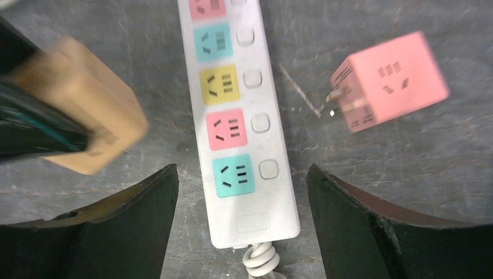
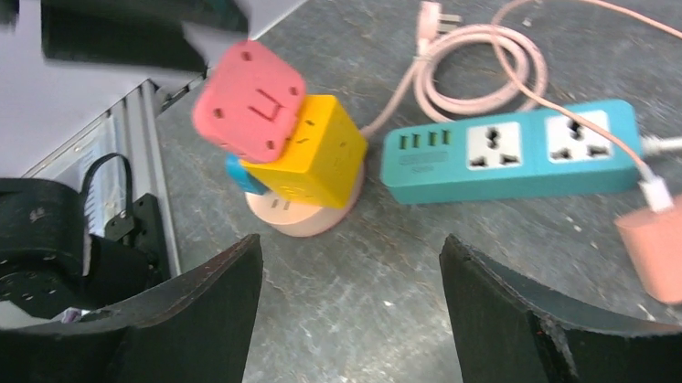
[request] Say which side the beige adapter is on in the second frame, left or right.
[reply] Right.
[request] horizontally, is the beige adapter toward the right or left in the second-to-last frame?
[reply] Left.
